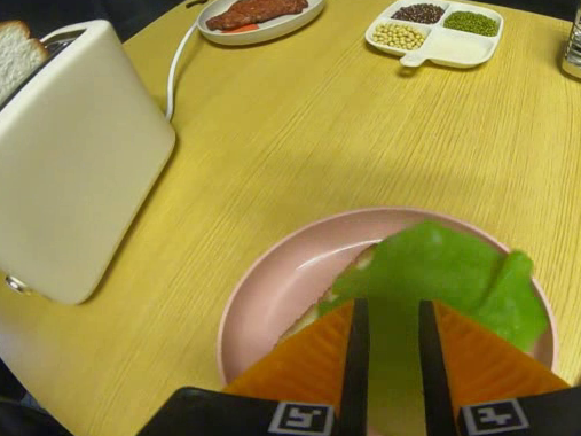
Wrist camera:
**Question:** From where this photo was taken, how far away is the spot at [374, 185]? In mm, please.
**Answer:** about 289 millimeters

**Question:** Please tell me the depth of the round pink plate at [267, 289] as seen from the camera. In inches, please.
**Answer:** about 9.2 inches

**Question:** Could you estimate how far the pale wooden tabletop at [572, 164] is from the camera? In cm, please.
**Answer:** about 24.6 centimeters

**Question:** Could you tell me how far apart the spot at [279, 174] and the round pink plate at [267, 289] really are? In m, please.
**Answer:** about 0.125 meters

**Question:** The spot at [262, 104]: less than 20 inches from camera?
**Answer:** yes

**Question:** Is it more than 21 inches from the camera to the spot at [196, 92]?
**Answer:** no

